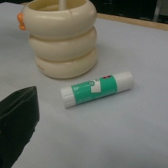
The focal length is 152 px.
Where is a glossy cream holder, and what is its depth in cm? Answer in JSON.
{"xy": [61, 38], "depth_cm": 19.0}
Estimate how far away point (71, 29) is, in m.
0.182
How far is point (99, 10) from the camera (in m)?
1.742
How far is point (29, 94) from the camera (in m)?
0.076
